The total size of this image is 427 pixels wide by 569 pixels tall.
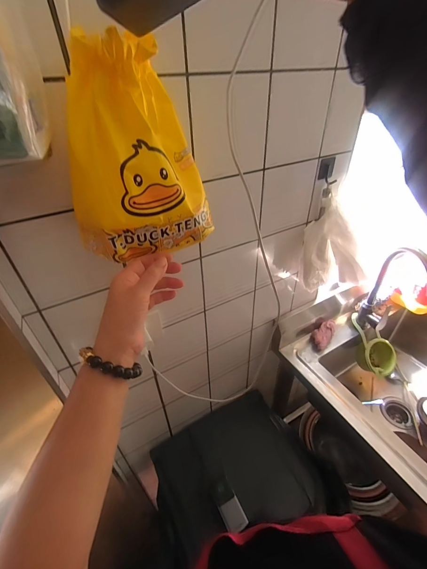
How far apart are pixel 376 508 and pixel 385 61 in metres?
1.210

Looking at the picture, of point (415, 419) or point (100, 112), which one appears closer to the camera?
point (100, 112)

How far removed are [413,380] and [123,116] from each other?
1.140 m

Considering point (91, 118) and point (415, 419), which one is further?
point (415, 419)

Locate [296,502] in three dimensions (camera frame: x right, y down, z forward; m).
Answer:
(0.203, 0.534, 0.661)

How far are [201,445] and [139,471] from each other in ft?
1.138

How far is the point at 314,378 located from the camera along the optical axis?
75.5 cm

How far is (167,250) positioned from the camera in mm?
348

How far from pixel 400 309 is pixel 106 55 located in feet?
3.657

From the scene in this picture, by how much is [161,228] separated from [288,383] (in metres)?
0.818

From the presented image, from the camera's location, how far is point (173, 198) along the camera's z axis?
1.015ft

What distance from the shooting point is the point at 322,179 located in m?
0.606

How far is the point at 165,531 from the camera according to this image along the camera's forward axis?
2.227 ft

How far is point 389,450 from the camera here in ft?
1.929

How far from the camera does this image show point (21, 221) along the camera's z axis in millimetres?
382

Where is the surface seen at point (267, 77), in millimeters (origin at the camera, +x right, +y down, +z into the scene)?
(86, -329, 430)

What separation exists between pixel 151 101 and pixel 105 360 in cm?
28.3

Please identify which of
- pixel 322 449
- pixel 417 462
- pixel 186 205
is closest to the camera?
pixel 186 205

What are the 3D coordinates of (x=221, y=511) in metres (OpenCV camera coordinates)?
(0.018, 0.528, 0.627)

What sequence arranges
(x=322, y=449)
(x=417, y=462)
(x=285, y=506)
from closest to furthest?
(x=417, y=462)
(x=285, y=506)
(x=322, y=449)

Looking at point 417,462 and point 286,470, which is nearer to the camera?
point 417,462

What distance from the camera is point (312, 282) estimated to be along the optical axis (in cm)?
68.4

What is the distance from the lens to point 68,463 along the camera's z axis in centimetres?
24.4
